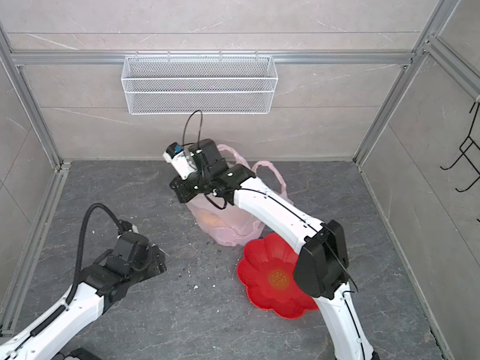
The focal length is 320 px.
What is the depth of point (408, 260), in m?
1.019
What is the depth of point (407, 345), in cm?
81.4
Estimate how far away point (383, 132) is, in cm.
113.7
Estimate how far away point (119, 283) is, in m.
0.598
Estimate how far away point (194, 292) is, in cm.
90.0
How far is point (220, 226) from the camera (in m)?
0.978
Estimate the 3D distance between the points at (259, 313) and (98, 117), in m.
0.824
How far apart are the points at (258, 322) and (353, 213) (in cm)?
51.8
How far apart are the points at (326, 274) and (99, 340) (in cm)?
59.7
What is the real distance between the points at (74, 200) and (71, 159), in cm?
21.1
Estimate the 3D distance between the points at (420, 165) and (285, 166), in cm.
42.4
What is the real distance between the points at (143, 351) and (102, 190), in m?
0.563
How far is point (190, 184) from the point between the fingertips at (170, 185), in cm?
12.3
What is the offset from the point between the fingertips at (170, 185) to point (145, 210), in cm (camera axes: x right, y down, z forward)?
-9.9, 8.2, 17.3
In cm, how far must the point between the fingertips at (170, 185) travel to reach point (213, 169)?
22.2
